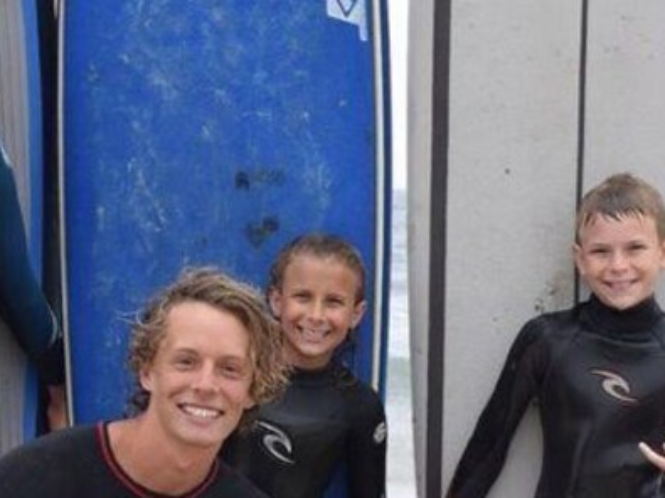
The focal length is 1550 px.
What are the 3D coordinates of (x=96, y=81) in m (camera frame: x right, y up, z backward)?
(-0.48, 0.34, -3.19)

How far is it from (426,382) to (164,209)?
2.09ft

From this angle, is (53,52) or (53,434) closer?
(53,434)

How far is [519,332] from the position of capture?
2.88 meters

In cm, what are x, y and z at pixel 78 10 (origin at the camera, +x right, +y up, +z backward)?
(-52, 49, -322)

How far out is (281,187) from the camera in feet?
10.2

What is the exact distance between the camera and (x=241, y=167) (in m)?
3.12

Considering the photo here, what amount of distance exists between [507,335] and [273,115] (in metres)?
0.65

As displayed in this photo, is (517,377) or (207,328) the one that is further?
(517,377)

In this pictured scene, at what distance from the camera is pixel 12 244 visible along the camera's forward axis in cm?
279

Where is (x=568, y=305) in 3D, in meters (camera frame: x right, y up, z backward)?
(0.45, -0.11, -2.95)

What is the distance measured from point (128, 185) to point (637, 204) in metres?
1.05

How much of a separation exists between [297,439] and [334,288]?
271 millimetres

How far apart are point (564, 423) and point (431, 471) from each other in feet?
1.27

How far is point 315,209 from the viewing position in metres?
3.10

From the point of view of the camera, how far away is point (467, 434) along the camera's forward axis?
298 centimetres

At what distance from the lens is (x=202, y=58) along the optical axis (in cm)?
317

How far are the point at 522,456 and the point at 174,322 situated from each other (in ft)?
3.48

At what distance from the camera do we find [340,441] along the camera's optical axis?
271cm

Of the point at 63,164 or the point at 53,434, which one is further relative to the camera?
the point at 63,164

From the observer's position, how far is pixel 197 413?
2.02 m
